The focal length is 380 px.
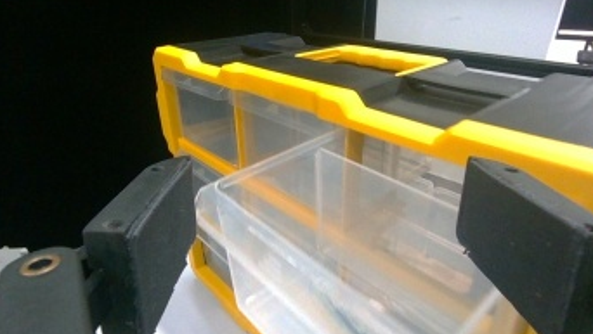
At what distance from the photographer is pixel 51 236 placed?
1163 mm

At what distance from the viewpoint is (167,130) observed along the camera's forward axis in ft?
1.363

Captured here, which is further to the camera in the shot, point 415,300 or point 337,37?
point 337,37

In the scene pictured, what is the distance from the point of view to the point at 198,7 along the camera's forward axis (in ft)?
3.852

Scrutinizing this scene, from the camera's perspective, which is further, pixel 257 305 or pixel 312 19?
pixel 312 19

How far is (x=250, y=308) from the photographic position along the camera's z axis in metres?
0.196

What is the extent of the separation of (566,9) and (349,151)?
4.551 ft

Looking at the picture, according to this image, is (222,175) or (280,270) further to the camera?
(222,175)

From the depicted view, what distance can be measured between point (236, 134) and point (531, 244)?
0.268 meters

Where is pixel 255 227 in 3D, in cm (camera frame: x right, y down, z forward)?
(-1.6, 2.3, 14.4)

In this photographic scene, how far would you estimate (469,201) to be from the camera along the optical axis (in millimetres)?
103

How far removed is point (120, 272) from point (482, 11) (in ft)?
5.105

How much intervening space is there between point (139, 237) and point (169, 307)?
1.512 feet

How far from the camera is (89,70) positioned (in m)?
1.038

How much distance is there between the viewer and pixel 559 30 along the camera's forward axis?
1.247 meters

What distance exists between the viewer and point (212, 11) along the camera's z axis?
1211mm

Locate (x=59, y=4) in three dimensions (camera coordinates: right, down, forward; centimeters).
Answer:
(-60.0, -41.3, 93.4)
